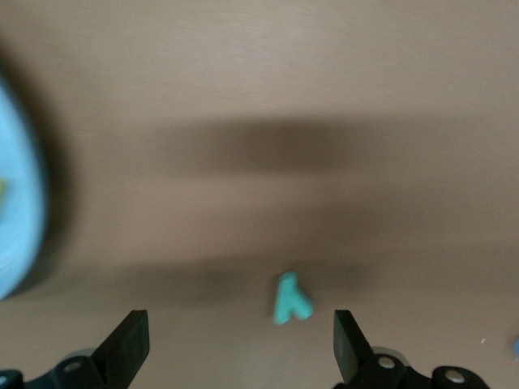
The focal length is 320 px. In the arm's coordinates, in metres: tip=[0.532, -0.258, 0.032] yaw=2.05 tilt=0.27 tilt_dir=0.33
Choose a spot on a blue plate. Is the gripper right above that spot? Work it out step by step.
Blue plate: pixel (22, 185)
Going straight down, the gripper lands at: (248, 274)
Offset right in the picture ≈ -0.120 m
Offset up in the picture ≈ 0.064 m
Picture right, in the arm's axes = (cos(yaw), sin(yaw)) = (cos(2.05), sin(2.05)) = (-0.461, 0.887)
Picture up, in the arm's axes = (-sin(yaw), cos(yaw)) = (-0.887, -0.461)
Move = offset right × picture right + offset up × picture up = -0.120 × (-0.461, 0.887) + 0.064 × (-0.887, -0.461) = (-0.001, -0.136) m
Goal = tip + move = (0.532, -0.258) + (-0.001, -0.136) = (0.531, -0.394) m
Distance to move = √((-0.001)² + (-0.136)²) = 0.136 m
Lined up (within 0.02 m)? 0.136 ≥ 0.02, so no
